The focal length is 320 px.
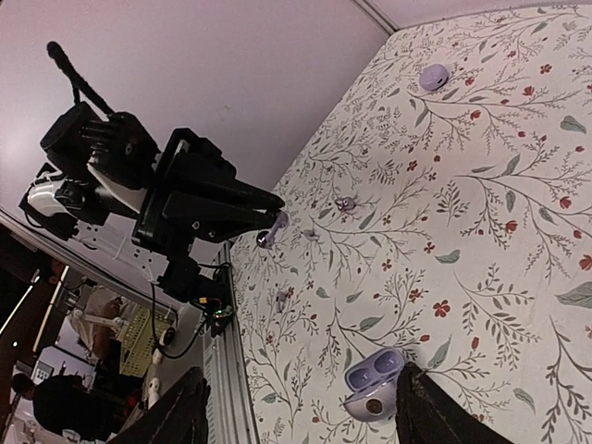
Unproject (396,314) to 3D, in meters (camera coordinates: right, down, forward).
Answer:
(0.096, 0.090, 0.286)

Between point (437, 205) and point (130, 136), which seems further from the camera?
point (437, 205)

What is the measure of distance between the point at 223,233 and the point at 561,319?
25.9 centimetres

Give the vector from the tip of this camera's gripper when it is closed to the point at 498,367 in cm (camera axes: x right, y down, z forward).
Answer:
(14.3, 5.3, 8.5)

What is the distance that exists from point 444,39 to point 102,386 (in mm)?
4189

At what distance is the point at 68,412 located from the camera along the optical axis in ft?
6.097

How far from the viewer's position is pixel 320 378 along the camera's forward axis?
31.7 cm

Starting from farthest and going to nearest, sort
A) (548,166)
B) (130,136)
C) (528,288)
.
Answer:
(548,166)
(528,288)
(130,136)

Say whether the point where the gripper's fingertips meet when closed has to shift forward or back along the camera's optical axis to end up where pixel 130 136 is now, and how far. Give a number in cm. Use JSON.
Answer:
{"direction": "forward", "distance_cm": 6.9}

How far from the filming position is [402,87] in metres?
0.497

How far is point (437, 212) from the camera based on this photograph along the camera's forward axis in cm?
30.8

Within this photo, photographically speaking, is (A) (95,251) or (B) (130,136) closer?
(B) (130,136)

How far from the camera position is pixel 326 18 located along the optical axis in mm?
683

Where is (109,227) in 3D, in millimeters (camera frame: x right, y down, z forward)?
(-343, 12, 509)

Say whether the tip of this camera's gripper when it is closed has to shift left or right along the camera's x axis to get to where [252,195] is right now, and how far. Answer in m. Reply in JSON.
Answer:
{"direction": "left", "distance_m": 0.032}

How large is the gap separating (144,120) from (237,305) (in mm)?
484

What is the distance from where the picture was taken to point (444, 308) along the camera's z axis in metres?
0.245

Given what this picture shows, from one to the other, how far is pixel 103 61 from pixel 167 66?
0.169 metres

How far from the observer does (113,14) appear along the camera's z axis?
55.1cm

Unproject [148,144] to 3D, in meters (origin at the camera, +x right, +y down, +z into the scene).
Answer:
(-0.095, -0.049, 0.183)

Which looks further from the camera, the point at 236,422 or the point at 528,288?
the point at 236,422

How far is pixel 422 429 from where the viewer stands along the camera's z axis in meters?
0.072

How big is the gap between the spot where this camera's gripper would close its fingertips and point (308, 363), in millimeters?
278

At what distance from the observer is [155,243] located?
0.706 ft

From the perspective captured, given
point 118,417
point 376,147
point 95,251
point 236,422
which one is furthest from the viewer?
point 118,417

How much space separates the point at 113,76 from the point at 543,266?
84.8 centimetres

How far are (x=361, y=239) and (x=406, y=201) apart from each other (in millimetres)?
75
